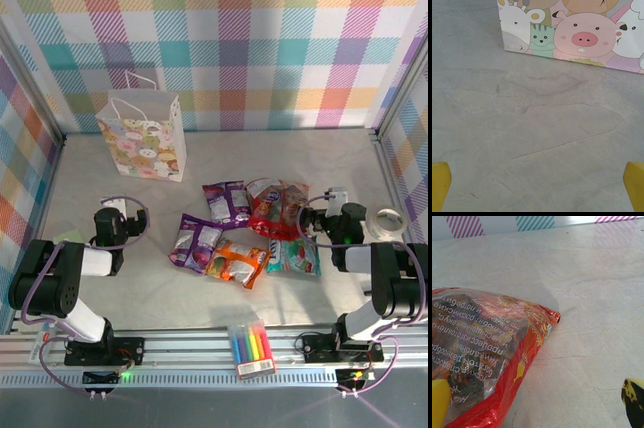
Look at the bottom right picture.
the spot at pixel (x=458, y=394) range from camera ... 11 centimetres
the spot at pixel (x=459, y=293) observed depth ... 14 centimetres
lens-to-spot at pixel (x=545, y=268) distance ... 29 centimetres
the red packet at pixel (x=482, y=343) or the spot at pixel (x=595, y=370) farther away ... the spot at pixel (x=595, y=370)
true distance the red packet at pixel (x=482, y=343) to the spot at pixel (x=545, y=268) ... 20 centimetres
